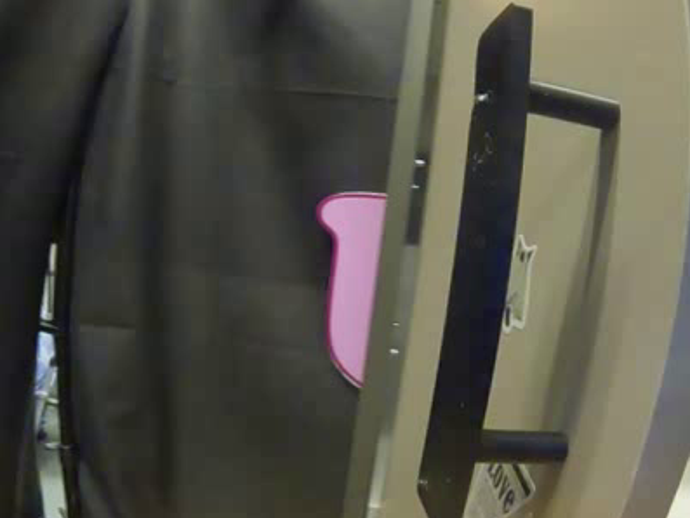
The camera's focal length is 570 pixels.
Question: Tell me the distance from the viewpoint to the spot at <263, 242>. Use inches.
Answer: 26.5

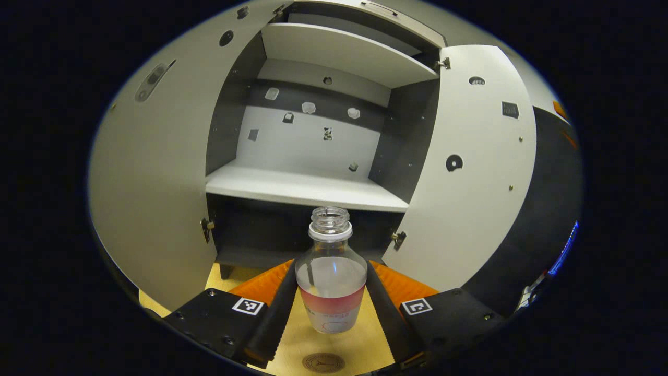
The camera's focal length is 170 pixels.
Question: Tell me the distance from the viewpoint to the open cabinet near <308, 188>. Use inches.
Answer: 13.6

